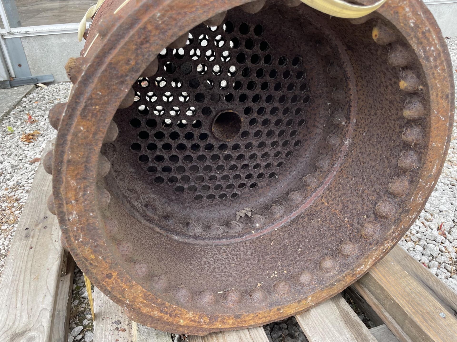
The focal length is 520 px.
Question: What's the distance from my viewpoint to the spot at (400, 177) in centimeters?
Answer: 109.4

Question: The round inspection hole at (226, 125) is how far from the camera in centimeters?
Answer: 121.0

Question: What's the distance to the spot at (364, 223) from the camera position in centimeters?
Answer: 116.2

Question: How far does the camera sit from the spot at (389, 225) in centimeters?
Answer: 111.8

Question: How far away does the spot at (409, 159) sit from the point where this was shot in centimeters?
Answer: 106.2

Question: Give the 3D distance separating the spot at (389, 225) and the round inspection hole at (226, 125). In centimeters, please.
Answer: 42.6

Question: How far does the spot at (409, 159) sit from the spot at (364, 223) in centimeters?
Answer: 18.4

